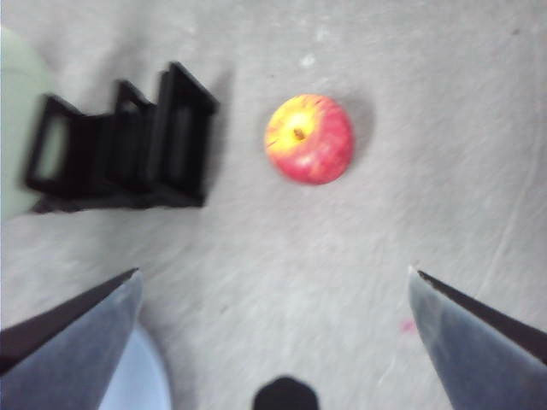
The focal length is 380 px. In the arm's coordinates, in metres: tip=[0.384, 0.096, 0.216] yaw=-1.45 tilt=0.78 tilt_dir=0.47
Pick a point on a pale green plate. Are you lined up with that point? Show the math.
Pale green plate: at (13, 128)
Going straight down, the gripper lands at: (357, 317)
Gap right in the image ≈ -0.310 m
Gap up in the image ≈ 0.174 m
Image right, in the arm's axes = (cos(yaw), sin(yaw)) = (cos(-1.45), sin(-1.45)) = (0.121, -0.993)
Image up, in the arm's axes = (-sin(yaw), cos(yaw)) = (0.993, 0.121)
Move = gap right × image right + gap up × image up = -0.310 × (0.121, -0.993) + 0.174 × (0.993, 0.121) = (0.135, 0.329) m
New position = tip + move = (0.384, 0.096) + (0.135, 0.329) = (0.519, 0.425) m
Distance to move = √(0.135² + 0.329²) = 0.356 m
Lined up (within 0.02 m)? 0.356 ≥ 0.02, so no
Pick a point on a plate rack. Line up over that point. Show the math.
Plate rack: at (128, 145)
Going straight down, the gripper lands at: (357, 317)
Gap right in the image ≈ -0.223 m
Gap up in the image ≈ 0.173 m
Image right, in the arm's axes = (cos(yaw), sin(yaw)) = (cos(-1.45), sin(-1.45)) = (0.121, -0.993)
Image up, in the arm's axes = (-sin(yaw), cos(yaw)) = (0.993, 0.121)
Move = gap right × image right + gap up × image up = -0.223 × (0.121, -0.993) + 0.173 × (0.993, 0.121) = (0.145, 0.242) m
New position = tip + move = (0.384, 0.096) + (0.145, 0.242) = (0.529, 0.338) m
Distance to move = √(0.145² + 0.242²) = 0.282 m
Lined up to begin with (within 0.02 m)? 0.282 ≥ 0.02, so no
